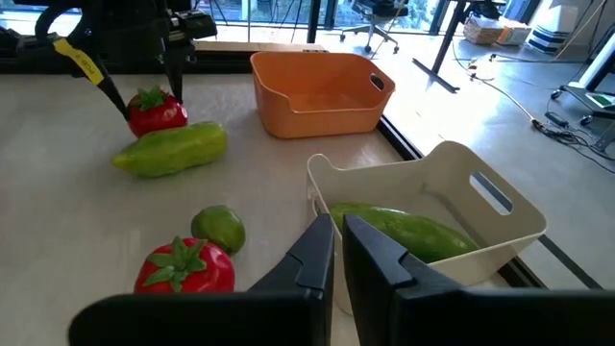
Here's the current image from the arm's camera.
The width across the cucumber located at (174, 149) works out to 4.9 cm.
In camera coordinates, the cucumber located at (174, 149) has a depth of 34.7 cm.
